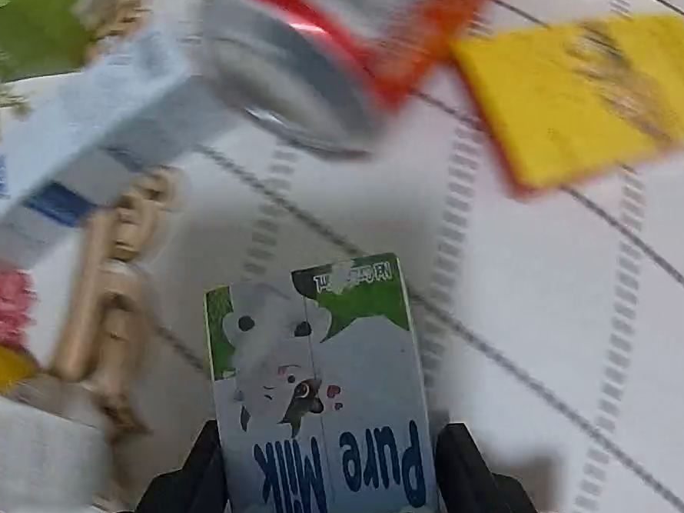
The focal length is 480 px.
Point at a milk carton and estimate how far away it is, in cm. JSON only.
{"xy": [331, 451], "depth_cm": 9.9}
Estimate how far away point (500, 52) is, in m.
0.13
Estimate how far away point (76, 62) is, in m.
0.17
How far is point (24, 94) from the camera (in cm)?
18.1
